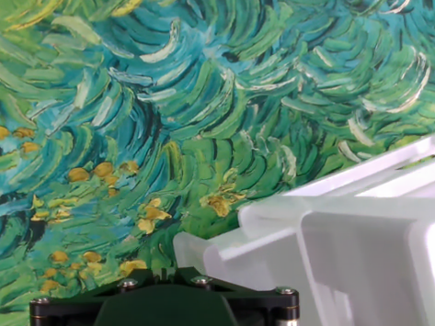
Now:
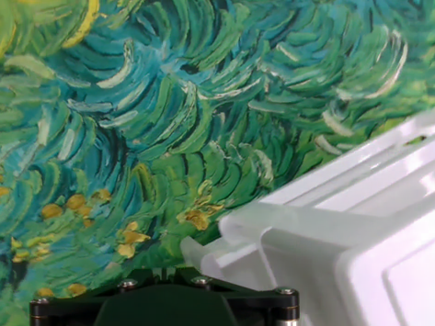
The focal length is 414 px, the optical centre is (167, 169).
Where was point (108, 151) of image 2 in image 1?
[142, 125]
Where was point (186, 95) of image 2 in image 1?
[224, 81]
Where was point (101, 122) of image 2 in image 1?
[139, 95]
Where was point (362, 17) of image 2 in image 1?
[393, 35]
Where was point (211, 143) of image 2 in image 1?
[242, 133]
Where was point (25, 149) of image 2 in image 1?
[60, 109]
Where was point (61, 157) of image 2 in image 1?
[95, 123]
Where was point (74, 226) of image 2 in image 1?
[99, 193]
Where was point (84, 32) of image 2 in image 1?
[134, 4]
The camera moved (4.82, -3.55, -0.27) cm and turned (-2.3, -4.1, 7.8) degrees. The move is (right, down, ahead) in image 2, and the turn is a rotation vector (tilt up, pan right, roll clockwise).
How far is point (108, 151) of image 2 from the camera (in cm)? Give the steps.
Same point in image 1: (142, 125)
Lens distortion: small
Corrected for the turn = (142, 125) rotated by (2.3, 4.1, -7.8) degrees = (165, 110)
Parallax in x = 165 − 108 = 57 px
Pixels from centre = 165 − 167 = -2 px
Depth = (focal length × move right − pixels from centre × move ahead) / parallax = (414 × 4.82 − (-2) × (-0.27)) / 57 = (1995.48 − 0.54) / 57 = 1994.94 / 57 = 35.0 cm
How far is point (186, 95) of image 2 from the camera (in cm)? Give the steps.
Same point in image 1: (224, 81)
Lens distortion: small
Corrected for the turn = (224, 81) rotated by (2.3, 4.1, -7.8) degrees = (241, 53)
Parallax in x = 241 − 186 = 55 px
Pixels from centre = 241 − 167 = 74 px
Depth = (focal length × move right − pixels from centre × move ahead) / parallax = (414 × 4.82 − 74 × (-0.27)) / 55 = (1995.48 − (-19.98)) / 55 = 2015.46 / 55 = 36.6 cm
